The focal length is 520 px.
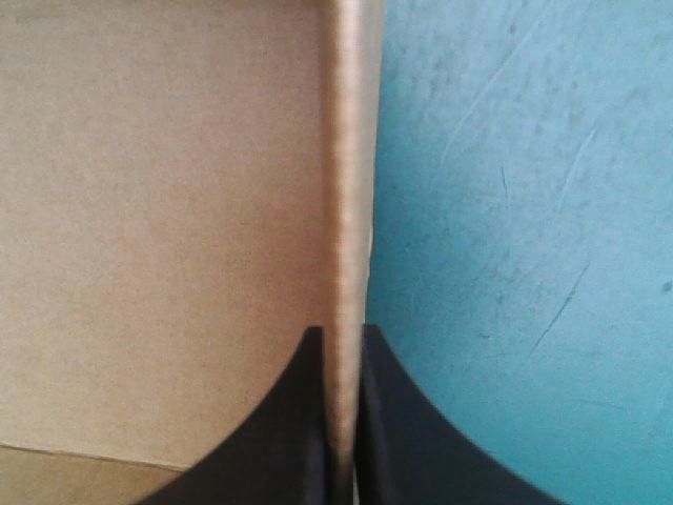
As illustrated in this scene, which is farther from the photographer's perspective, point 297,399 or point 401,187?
point 401,187

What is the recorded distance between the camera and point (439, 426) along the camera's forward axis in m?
0.079

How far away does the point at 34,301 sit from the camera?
0.202 m

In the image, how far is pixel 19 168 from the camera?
189 millimetres

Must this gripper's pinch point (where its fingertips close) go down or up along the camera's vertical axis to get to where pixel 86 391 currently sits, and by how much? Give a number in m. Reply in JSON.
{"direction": "down", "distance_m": 0.034}

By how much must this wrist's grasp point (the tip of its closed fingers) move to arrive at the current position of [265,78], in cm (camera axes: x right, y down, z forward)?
(-2.5, -8.2, 5.0)

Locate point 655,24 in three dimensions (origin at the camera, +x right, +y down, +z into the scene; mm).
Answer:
(117, -74, 191)

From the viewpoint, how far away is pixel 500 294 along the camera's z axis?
21.8cm

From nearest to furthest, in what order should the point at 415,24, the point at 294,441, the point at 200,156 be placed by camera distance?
the point at 294,441 < the point at 200,156 < the point at 415,24

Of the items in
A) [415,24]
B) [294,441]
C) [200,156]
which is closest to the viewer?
[294,441]

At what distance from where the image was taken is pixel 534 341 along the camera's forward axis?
220mm

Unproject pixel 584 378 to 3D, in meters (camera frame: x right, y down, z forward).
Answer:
(0.104, 0.063, 0.220)

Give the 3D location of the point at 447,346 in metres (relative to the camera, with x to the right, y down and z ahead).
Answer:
(0.048, 0.051, 0.225)

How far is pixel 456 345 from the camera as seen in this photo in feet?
0.737

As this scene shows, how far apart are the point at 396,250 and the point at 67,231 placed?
0.421 feet

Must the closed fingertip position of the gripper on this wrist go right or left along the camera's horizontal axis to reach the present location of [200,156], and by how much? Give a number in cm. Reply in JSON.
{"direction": "left", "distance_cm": 4.8}

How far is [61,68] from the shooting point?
7.05 inches

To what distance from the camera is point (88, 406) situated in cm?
21.2

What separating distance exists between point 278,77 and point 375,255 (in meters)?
0.088

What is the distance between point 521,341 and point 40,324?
0.637ft

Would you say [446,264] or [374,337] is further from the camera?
[446,264]

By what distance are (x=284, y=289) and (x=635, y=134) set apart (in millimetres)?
146

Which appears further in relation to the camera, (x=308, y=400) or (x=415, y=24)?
(x=415, y=24)

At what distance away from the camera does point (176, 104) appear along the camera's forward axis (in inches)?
6.97

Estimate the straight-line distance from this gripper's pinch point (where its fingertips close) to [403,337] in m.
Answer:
0.110

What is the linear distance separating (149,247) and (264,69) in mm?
76
